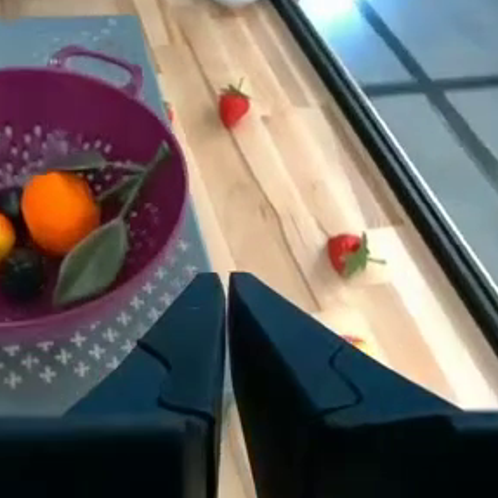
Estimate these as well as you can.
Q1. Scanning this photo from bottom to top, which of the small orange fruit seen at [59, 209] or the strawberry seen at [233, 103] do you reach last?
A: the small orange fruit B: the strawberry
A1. B

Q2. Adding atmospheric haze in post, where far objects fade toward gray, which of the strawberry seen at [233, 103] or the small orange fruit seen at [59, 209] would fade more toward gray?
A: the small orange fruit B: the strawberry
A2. B

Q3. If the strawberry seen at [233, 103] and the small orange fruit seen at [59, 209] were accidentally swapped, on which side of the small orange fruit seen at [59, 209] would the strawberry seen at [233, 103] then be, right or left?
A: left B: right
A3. A

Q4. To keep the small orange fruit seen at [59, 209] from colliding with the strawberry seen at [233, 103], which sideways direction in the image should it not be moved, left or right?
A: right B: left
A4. A

